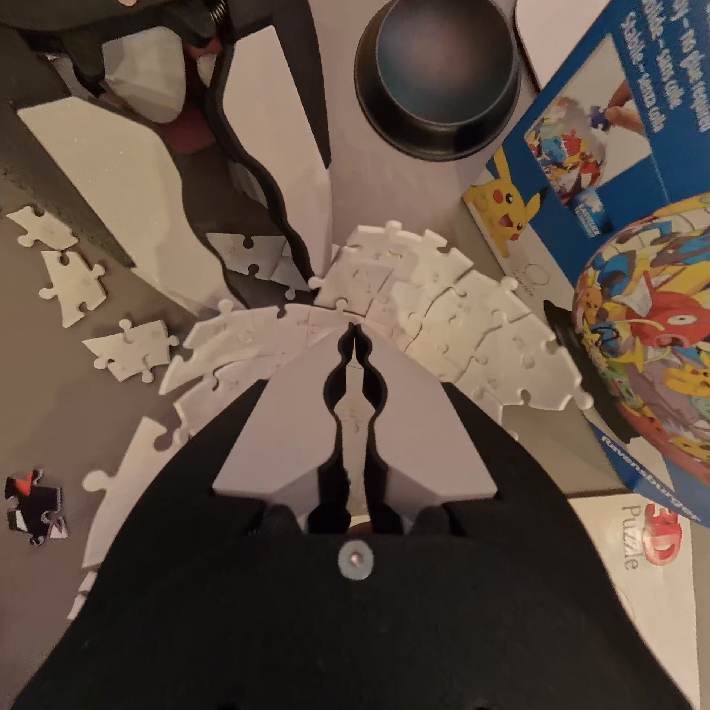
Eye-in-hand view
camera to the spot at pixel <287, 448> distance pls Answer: 73 millimetres from the camera.
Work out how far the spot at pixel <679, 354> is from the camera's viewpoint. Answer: About 103 millimetres.
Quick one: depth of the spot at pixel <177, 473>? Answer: Approximately 67 millimetres.
